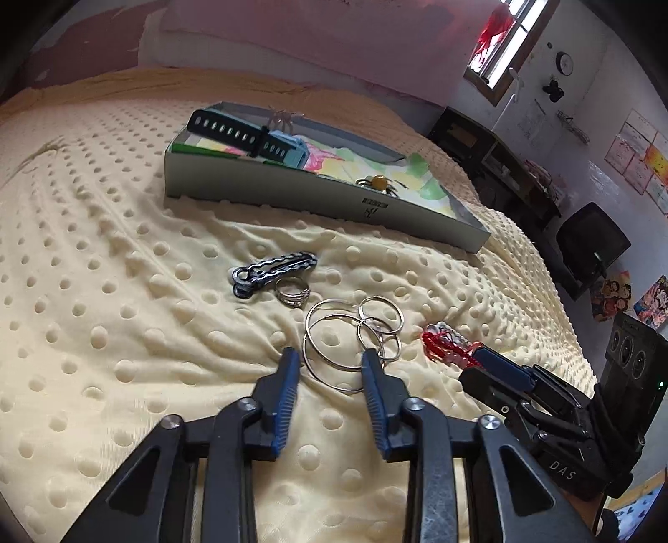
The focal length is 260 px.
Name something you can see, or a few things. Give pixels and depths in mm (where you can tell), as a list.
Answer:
- watch (246, 136): 141 mm
- clear clip (281, 118)

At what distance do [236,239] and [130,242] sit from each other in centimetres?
6.7

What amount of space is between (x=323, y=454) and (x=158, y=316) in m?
0.095

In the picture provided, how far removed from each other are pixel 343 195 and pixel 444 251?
121mm

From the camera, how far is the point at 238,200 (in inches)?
6.67

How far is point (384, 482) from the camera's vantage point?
0.086 meters

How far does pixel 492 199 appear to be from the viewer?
3.262 feet

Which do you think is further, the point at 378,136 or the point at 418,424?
the point at 378,136

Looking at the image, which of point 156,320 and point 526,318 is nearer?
point 156,320

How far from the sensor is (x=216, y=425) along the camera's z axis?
6.5 cm

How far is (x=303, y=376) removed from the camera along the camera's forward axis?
10.7 cm

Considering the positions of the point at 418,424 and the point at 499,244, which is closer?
the point at 418,424

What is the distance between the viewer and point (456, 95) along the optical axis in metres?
0.917

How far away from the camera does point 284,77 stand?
2.540 feet

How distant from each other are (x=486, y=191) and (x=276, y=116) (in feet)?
3.477

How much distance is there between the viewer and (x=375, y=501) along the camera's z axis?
0.079 meters

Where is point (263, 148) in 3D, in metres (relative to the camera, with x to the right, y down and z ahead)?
(-0.046, -0.098, 0.154)

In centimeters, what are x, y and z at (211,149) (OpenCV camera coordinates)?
(-7.8, -9.2, 13.6)
